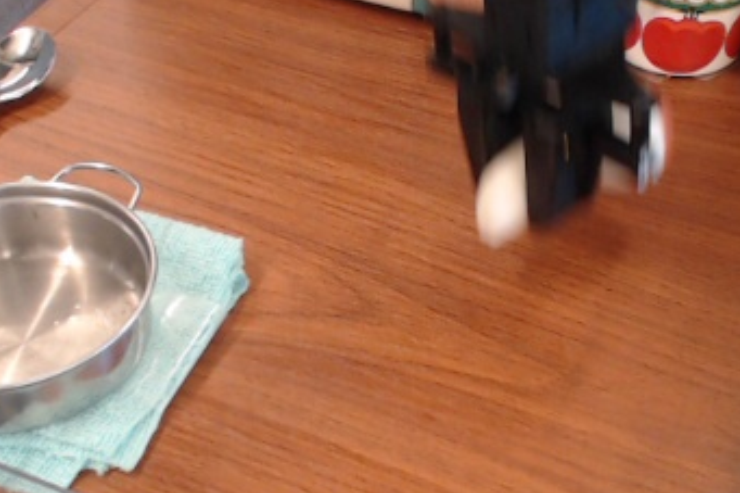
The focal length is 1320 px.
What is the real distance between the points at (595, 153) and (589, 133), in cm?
0.7
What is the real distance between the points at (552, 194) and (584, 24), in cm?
5.7
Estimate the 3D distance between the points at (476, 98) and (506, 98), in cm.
1.1
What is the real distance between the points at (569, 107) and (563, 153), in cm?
1.5
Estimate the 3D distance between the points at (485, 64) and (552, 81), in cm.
3.9
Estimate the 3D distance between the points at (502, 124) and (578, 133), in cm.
4.2
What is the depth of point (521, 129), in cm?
47.5
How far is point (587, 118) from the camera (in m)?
0.43
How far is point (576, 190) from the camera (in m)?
0.46
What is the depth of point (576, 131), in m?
0.43
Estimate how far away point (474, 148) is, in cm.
46.9
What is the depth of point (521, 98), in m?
0.45
